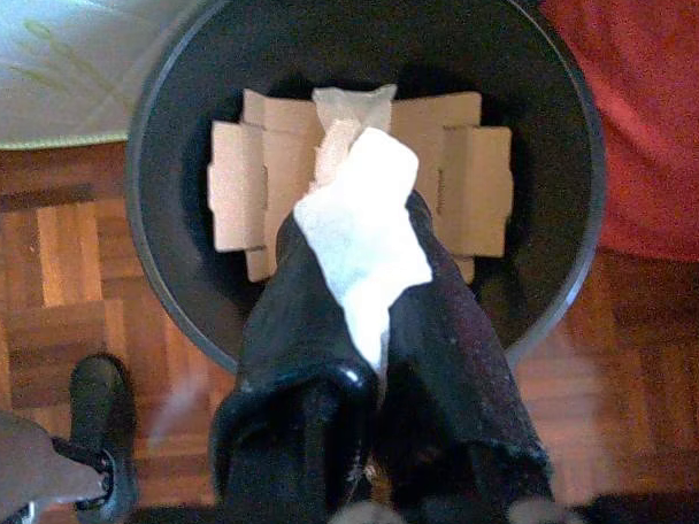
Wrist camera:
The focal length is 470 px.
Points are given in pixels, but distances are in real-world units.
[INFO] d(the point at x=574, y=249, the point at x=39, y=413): 62 cm.
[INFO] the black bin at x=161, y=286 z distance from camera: 27 cm.
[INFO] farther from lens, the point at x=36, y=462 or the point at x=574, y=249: The point at x=36, y=462.
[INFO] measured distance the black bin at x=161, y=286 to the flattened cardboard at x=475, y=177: 24 cm.
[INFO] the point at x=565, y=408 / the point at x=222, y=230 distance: 46 cm.
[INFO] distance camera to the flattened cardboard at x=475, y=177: 35 cm.
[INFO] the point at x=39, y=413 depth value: 56 cm.
